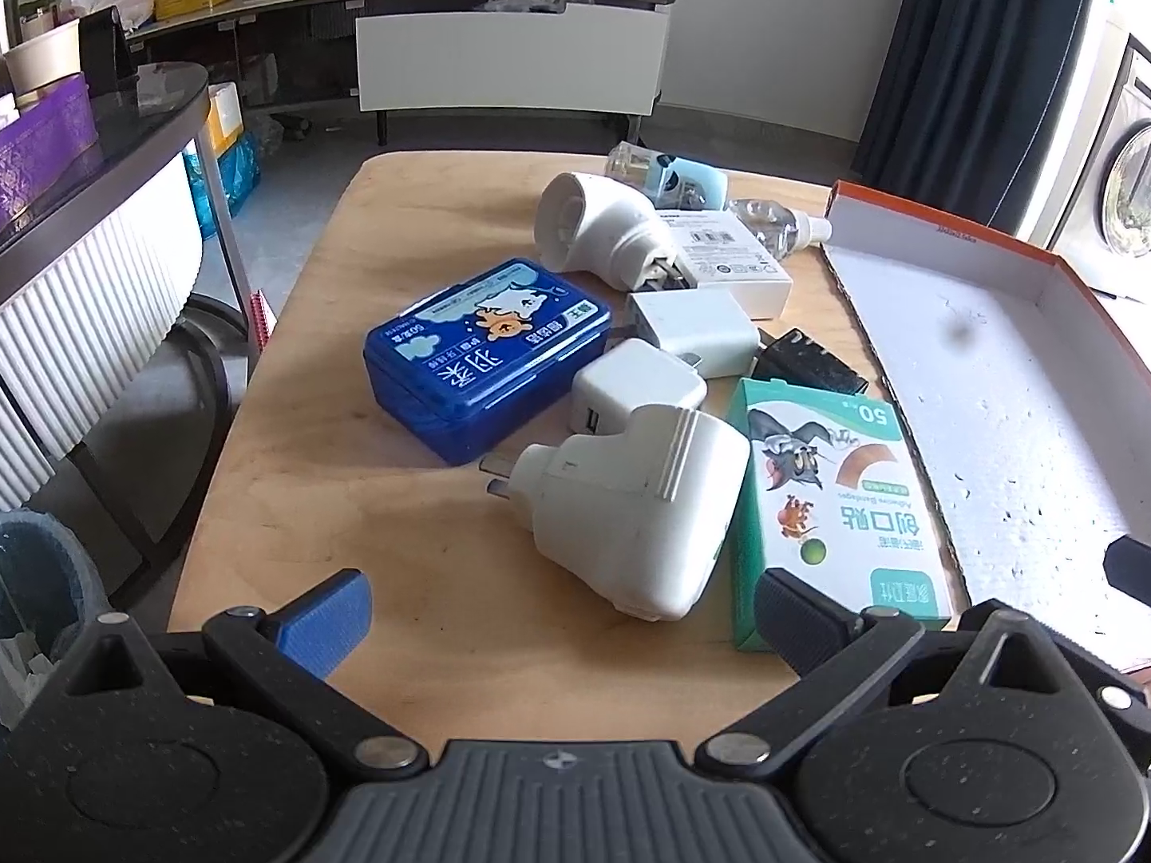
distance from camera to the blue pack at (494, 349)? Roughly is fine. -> 0.21 metres.
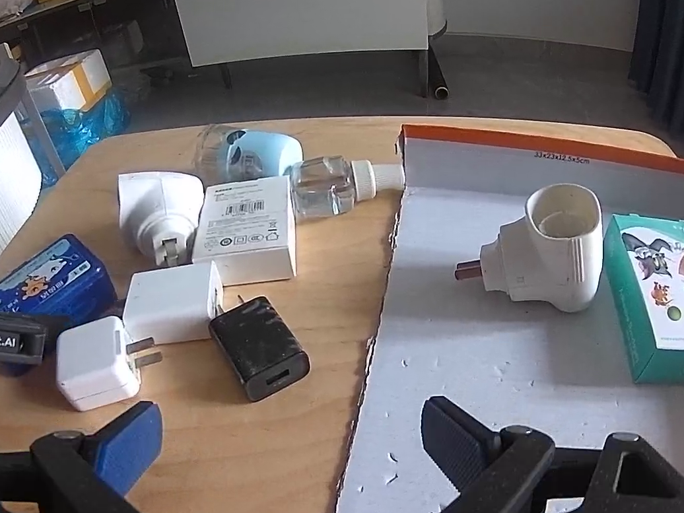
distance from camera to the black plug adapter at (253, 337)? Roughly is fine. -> 0.23 metres.
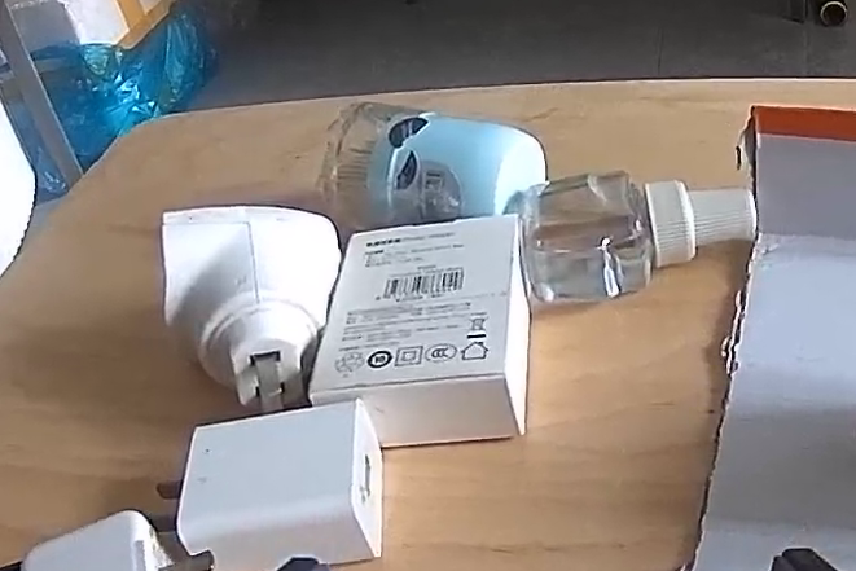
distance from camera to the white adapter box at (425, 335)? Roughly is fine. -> 0.27 metres.
